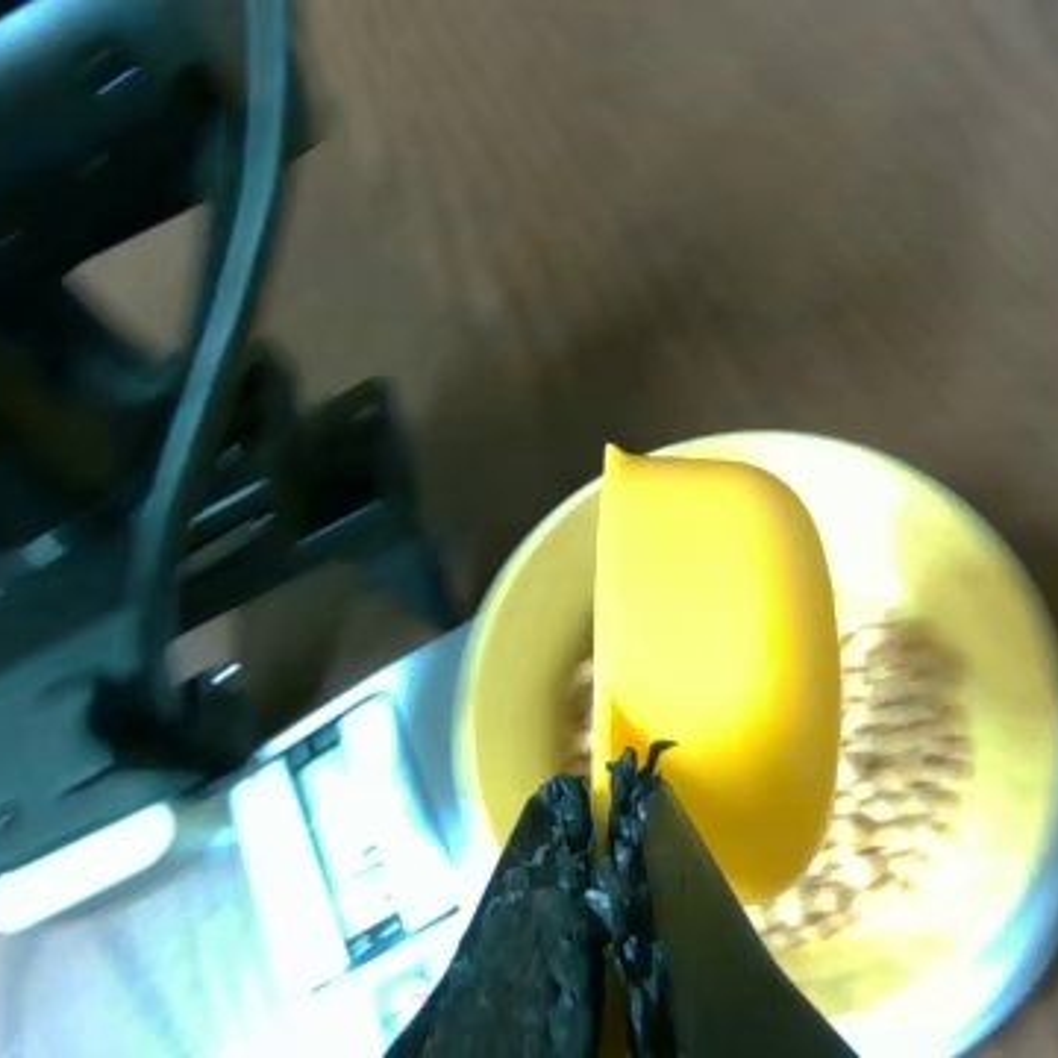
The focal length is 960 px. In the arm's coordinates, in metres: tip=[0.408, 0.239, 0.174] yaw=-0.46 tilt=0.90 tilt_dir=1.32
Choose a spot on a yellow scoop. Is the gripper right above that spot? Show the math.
Yellow scoop: at (712, 592)
Going straight down, the gripper lands at: (742, 937)
Error right in the picture ~ 0.015 m, ignoring height (the point only appears left of the landing spot because of the viewpoint)
Error up in the picture ~ 0.032 m
Picture right, in the arm's axes = (cos(yaw), sin(yaw)) = (cos(-0.46), sin(-0.46)) = (0.896, -0.444)
Picture up, in the arm's axes = (-sin(yaw), cos(yaw)) = (0.444, 0.896)
Move = error right * picture right + error up * picture up = 0.015 * (0.896, -0.444) + 0.032 * (0.444, 0.896) = (0.028, 0.022) m
New position = tip + move = (0.408, 0.239) + (0.028, 0.022) = (0.436, 0.261) m
Distance to move = sqrt(0.028**2 + 0.022**2) = 0.036 m
Lined up (within 0.02 m)? 0.036 >= 0.02, so no
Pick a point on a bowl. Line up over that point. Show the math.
Bowl: at (889, 968)
Going straight down, the gripper lands at: (742, 937)
Error right in the picture ~ 0.034 m
Error up in the picture ~ -0.008 m
Picture right, in the arm's axes = (cos(yaw), sin(yaw)) = (cos(-0.46), sin(-0.46)) = (0.896, -0.444)
Picture up, in the arm's axes = (-sin(yaw), cos(yaw)) = (0.444, 0.896)
Move = error right * picture right + error up * picture up = 0.034 * (0.896, -0.444) + (-0.008) * (0.444, 0.896) = (0.027, -0.022) m
New position = tip + move = (0.408, 0.239) + (0.027, -0.022) = (0.435, 0.217) m
Distance to move = sqrt(0.027**2 + (-0.022)**2) = 0.035 m
Lined up to begin with (within 0.02 m)? 0.035 >= 0.02, so no
